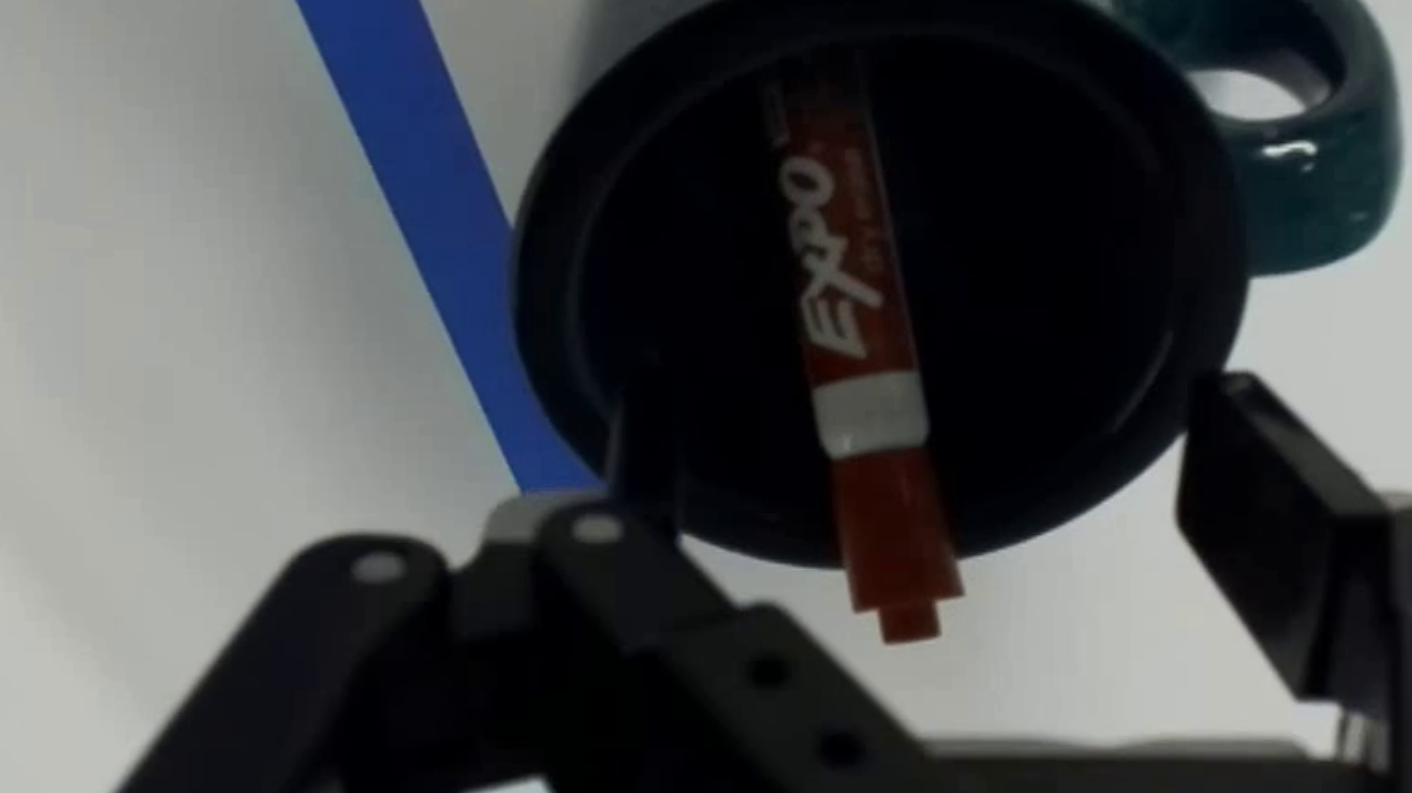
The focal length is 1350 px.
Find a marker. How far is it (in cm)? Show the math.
Pixel: (862, 348)
Opposite edges: (803, 365), (913, 344)
Span in the image = sqrt((913 - 803)^2 + (365 - 344)^2) = 112 px
Actual span: about 1.7 cm
Distance from the camera = focal length * actual span / span in the image = 1350 * 1.7 / 112 = 20.5 cm
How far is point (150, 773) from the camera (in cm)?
9.1
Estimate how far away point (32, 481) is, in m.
0.342
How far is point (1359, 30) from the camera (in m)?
0.202
